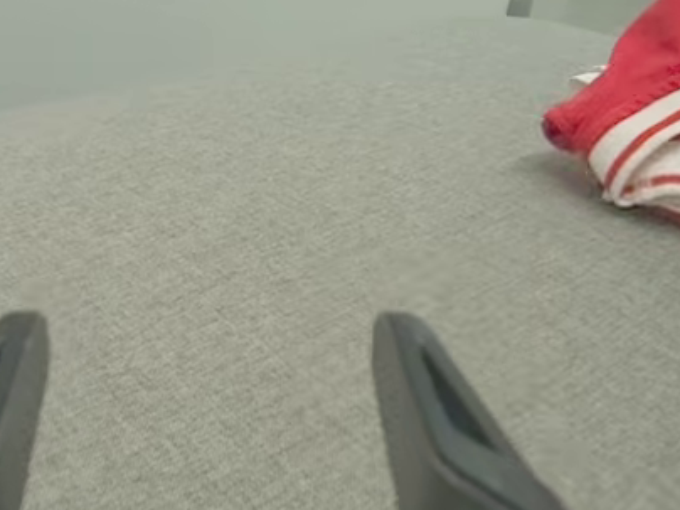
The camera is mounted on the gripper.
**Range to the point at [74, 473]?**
Looks like 6.8 inches.

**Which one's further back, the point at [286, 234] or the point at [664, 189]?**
It's the point at [664, 189].

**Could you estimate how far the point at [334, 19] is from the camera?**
37.6 inches, roughly.

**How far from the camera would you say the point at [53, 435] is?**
Close to 7.1 inches.

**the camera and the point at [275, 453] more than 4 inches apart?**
yes

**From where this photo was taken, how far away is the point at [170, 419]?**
That's 7.5 inches.

